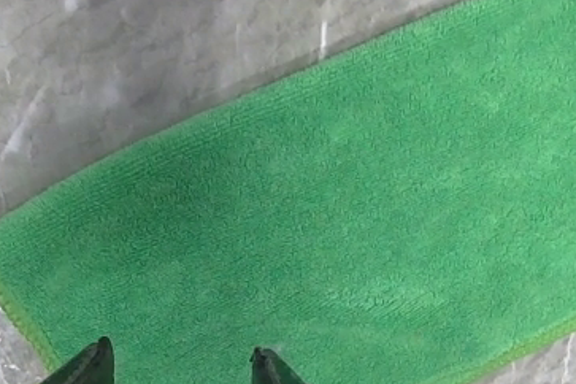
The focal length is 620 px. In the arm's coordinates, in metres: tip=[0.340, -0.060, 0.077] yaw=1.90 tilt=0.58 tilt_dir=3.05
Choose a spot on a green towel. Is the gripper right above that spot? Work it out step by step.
Green towel: pixel (414, 210)
Where the gripper would land: (142, 276)
Gap right in the picture ≈ 0.101 m
Gap up in the picture ≈ 0.016 m
Picture right, in the arm's axes = (cos(yaw), sin(yaw)) = (cos(1.90), sin(1.90)) = (-0.323, 0.946)
Picture up, in the arm's axes = (-sin(yaw), cos(yaw)) = (-0.946, -0.323)
Move = gap right * picture right + gap up * picture up = 0.101 * (-0.323, 0.946) + 0.016 * (-0.946, -0.323) = (-0.048, 0.090) m
Goal = tip + move = (0.340, -0.060) + (-0.048, 0.090) = (0.292, 0.030) m
Length of the move = sqrt((-0.048)^2 + 0.090^2) = 0.102 m
Lined up (within 0.02 m)? 0.102 >= 0.02, so no
